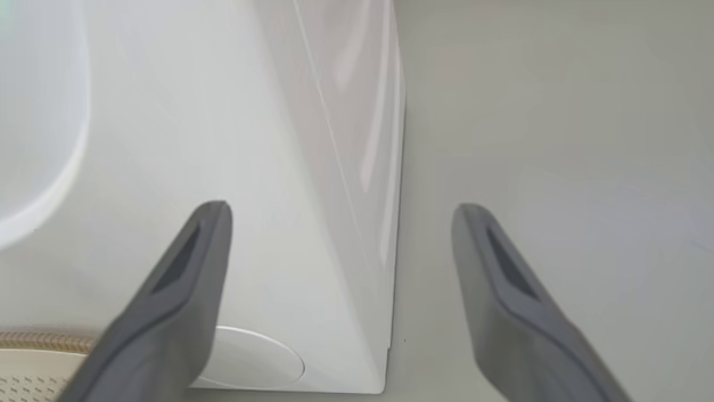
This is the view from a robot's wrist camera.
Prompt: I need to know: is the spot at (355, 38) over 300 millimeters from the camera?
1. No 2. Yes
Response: 2. Yes

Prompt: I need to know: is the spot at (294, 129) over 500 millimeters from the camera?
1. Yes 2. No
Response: 2. No

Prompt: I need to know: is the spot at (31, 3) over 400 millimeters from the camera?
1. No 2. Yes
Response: 1. No

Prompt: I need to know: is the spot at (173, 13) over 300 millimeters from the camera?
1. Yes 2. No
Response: 2. No

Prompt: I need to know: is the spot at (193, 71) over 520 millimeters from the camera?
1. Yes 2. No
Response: 2. No

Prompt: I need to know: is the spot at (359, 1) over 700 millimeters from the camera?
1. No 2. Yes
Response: 1. No

